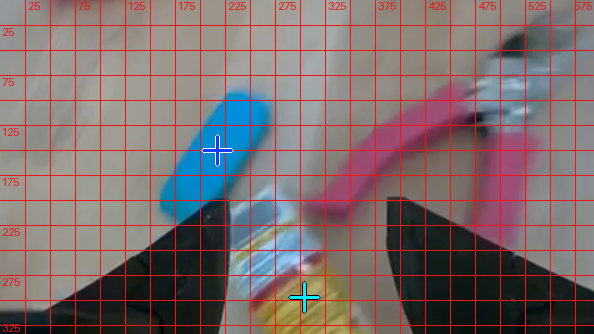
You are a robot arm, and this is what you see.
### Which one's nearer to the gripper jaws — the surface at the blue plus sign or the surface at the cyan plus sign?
surface at the cyan plus sign

